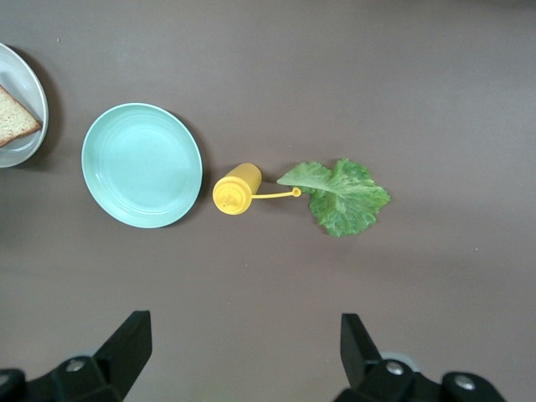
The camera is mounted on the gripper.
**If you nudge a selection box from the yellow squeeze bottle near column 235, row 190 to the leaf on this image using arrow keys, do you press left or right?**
Right.

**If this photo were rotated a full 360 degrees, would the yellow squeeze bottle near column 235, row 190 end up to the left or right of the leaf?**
Left.

